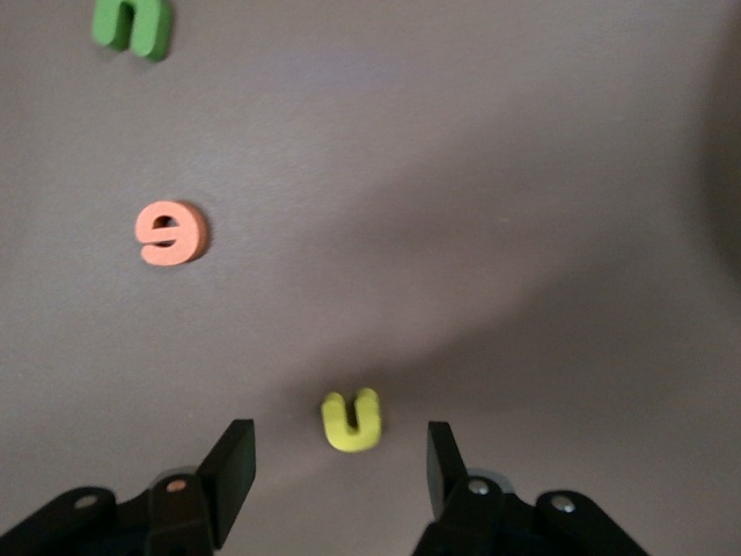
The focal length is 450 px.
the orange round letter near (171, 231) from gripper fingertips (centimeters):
10.7
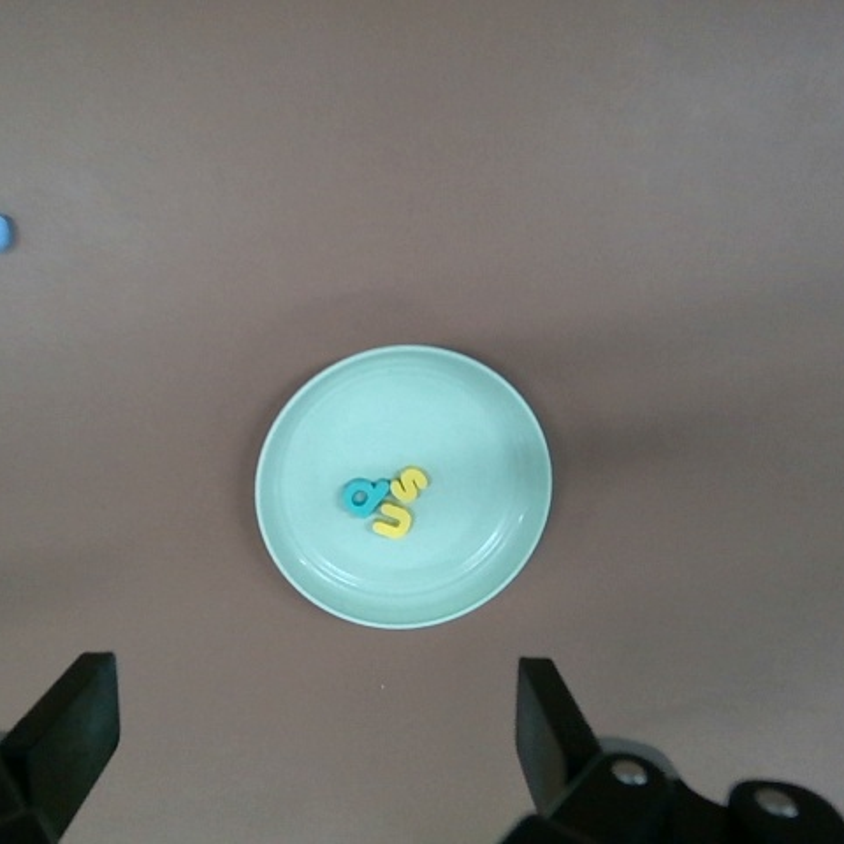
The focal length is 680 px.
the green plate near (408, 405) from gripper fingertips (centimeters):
30.8
